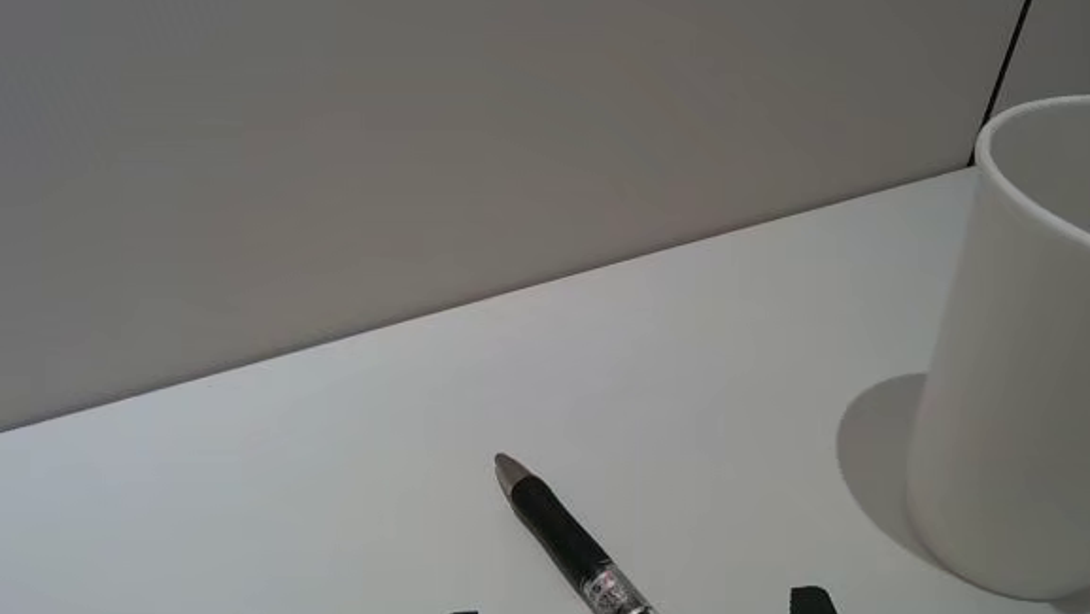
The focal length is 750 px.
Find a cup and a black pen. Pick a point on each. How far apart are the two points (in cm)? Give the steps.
Cup: at (1068, 354), depth ≈ 14.8 cm
Black pen: at (601, 590), depth ≈ 19.4 cm
Offset in the image plane ≈ 11.1 cm
Depth offset = 19.4 − 14.8 = 4.6 cm
Straight-line distance = √(offset in the image plane² + depth offset²) = √(11.1² + 4.6²) = 12.0 cm
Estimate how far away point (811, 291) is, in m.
0.309
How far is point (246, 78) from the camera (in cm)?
21.2
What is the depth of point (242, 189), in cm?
23.0
